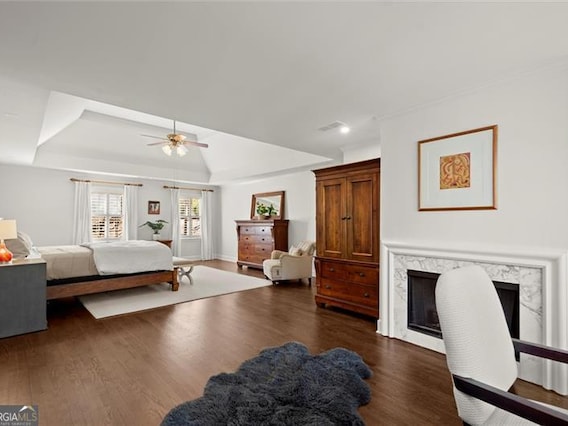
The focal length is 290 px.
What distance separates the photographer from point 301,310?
431 centimetres

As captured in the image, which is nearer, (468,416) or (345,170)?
(468,416)

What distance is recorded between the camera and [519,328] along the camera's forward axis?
239 cm

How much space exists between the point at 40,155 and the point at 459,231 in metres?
8.58

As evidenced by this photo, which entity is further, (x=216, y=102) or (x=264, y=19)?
(x=216, y=102)

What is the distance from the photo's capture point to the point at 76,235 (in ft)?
25.6

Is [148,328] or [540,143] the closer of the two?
[540,143]

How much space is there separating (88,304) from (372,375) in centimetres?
443

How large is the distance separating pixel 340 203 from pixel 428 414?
2.69m

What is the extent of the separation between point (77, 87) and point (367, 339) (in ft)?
12.7

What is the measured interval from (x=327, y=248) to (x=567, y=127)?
295 centimetres

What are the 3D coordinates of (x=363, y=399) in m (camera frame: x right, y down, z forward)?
(0.58, 1.36, 2.10)

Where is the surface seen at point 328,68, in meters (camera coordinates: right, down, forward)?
(0.37, -1.20, 2.41)

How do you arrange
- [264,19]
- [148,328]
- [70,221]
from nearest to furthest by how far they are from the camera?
1. [264,19]
2. [148,328]
3. [70,221]

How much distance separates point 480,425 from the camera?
1.14 m

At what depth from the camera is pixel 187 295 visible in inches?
205

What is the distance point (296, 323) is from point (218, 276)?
3609 millimetres

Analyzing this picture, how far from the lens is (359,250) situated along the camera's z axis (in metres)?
3.92

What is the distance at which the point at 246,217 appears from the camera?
9.32 metres

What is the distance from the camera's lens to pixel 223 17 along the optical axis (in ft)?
5.94

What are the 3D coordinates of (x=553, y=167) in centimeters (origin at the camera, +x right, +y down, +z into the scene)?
(214, -36, 222)

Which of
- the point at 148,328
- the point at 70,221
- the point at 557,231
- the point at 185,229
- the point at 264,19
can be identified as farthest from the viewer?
the point at 185,229

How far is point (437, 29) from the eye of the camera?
6.16ft
